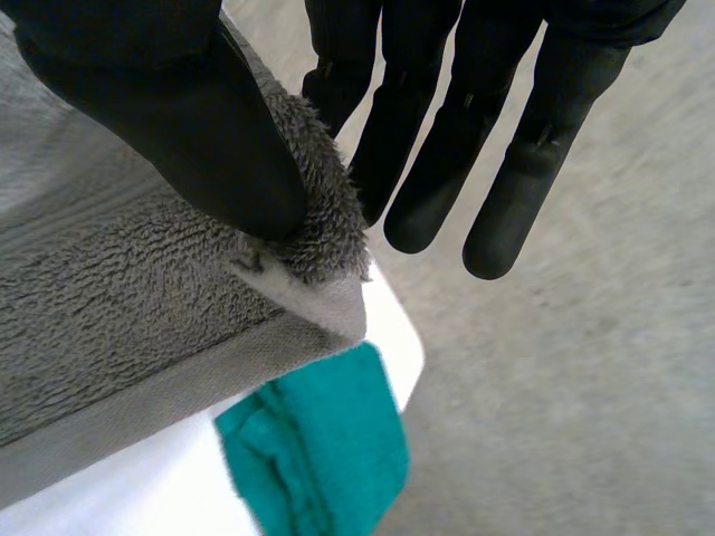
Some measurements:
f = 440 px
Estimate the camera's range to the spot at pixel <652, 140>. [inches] 21.6 in
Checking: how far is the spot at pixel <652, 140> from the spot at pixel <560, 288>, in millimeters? 228 mm
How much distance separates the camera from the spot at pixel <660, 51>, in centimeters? 51.8 cm
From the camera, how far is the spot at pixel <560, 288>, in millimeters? 648 mm
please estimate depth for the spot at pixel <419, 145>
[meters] 0.664 m
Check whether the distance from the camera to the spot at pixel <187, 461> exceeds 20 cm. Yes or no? Yes
